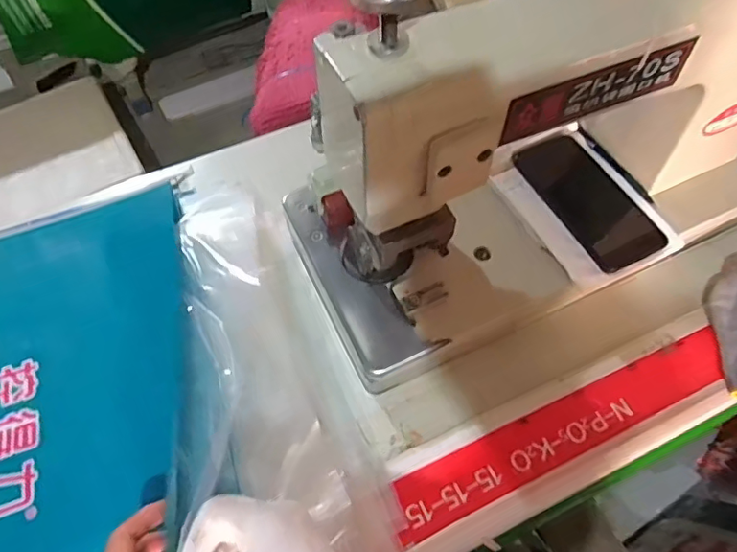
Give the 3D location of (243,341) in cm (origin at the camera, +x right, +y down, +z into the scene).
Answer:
(-12.4, 6.4, 52.9)

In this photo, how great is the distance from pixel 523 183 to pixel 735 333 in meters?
0.247

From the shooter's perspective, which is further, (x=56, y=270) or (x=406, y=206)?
(x=56, y=270)

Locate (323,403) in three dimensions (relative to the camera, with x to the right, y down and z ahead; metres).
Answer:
(-0.044, 0.120, 0.516)

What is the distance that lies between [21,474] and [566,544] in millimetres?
949

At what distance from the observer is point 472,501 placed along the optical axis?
1.574ft

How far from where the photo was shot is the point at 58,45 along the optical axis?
1.471 metres

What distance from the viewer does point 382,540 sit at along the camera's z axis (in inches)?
17.89

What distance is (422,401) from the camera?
0.532 meters

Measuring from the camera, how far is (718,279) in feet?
1.860

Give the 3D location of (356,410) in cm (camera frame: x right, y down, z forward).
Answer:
(-1.3, 12.8, 52.3)

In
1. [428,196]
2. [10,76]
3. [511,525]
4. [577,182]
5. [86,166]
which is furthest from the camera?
[10,76]

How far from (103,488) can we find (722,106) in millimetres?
762

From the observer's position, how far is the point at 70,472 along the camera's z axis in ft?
1.492

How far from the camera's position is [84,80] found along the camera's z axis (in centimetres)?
143.2

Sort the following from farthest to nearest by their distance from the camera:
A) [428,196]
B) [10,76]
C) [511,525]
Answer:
1. [10,76]
2. [511,525]
3. [428,196]

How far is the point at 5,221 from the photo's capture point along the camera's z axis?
3.933ft

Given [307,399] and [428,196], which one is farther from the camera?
[307,399]

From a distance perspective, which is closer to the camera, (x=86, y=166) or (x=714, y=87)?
(x=714, y=87)

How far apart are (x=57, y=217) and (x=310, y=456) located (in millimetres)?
410

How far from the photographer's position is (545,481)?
488 millimetres

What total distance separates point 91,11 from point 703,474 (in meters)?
1.811

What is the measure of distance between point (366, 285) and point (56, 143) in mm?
1306
